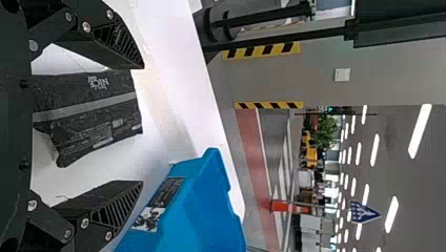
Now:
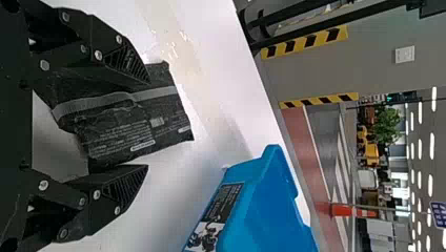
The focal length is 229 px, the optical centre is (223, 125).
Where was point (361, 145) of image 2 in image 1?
[303, 148]
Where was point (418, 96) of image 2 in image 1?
[352, 110]
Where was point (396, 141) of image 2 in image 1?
[332, 147]
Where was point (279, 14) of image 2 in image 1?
[242, 19]
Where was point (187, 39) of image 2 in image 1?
[149, 52]
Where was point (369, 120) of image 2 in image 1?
[313, 126]
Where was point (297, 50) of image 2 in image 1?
[255, 56]
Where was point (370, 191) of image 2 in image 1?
[307, 190]
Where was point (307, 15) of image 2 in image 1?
[269, 24]
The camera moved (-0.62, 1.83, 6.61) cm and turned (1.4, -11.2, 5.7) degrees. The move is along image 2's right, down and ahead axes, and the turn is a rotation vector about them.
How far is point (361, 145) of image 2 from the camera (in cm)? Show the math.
In image 1: (303, 148)
Lens distortion: small
Corrected for the turn = (303, 148) rotated by (-1.4, 11.2, -5.7) degrees = (360, 145)
Parallax in x = 360 - 361 = -1 px, too small to triangulate
Depth ≈ 772.7 cm
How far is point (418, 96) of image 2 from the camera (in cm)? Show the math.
In image 1: (352, 110)
Lens distortion: small
Corrected for the turn = (352, 110) rotated by (-1.4, 11.2, -5.7) degrees = (416, 97)
Parallax in x = 416 - 418 = -2 px, too small to triangulate
Depth ≈ 713.3 cm
